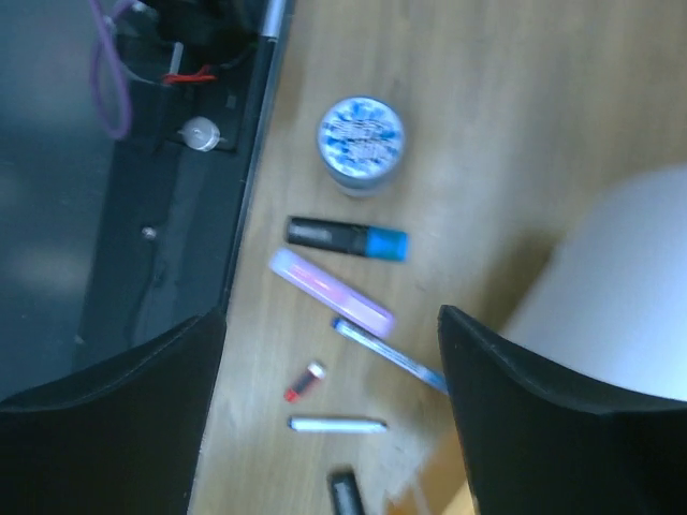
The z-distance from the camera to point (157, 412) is 9.7 centimeters.
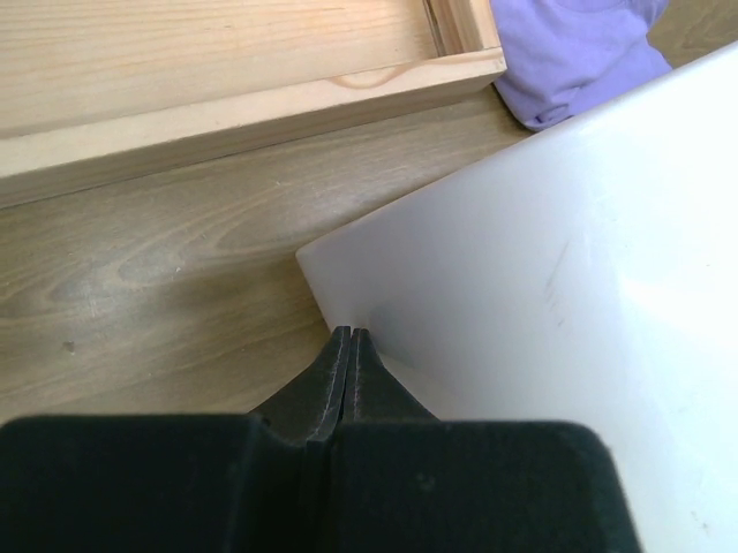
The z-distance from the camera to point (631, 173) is 9.3 centimeters.
